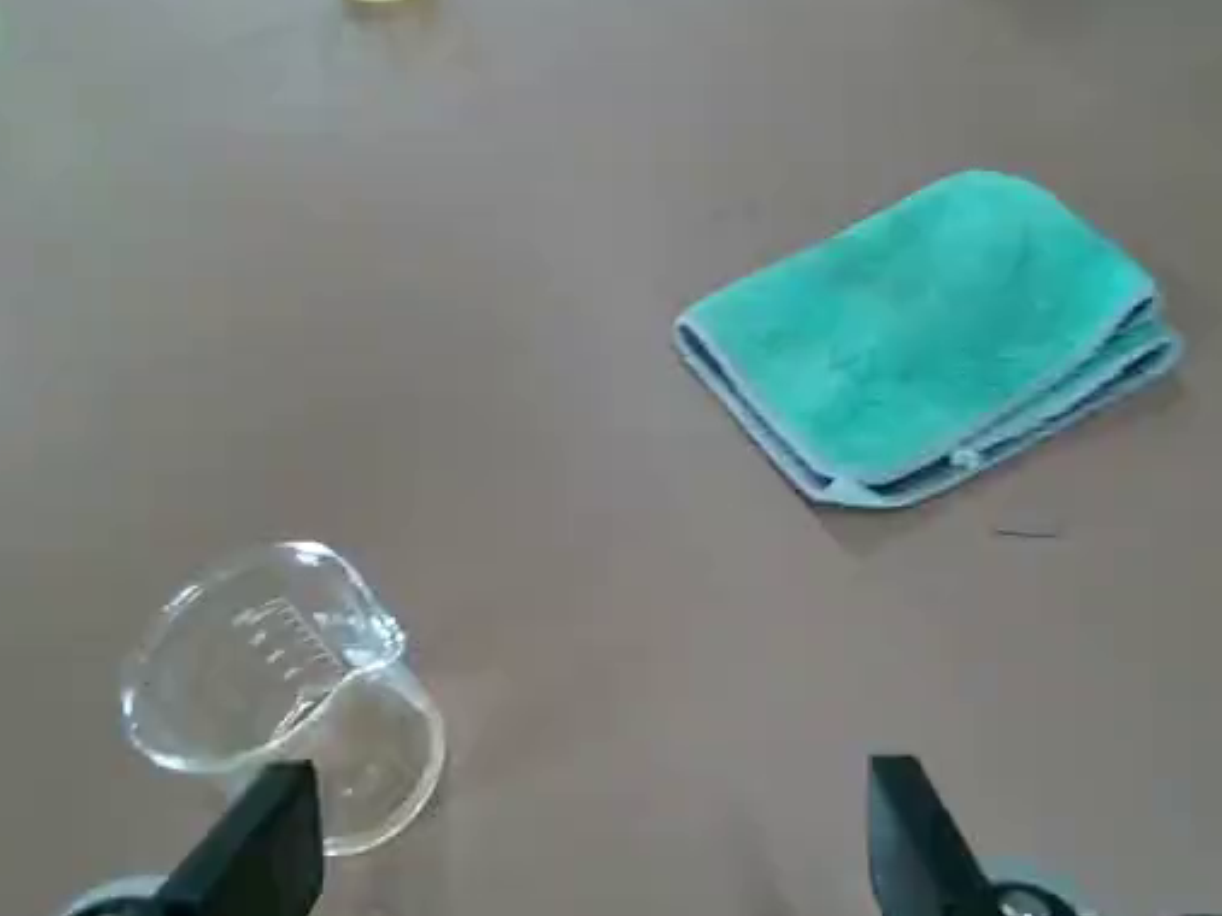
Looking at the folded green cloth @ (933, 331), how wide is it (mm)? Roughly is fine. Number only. 147
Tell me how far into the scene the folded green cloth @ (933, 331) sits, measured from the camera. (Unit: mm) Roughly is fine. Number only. 330
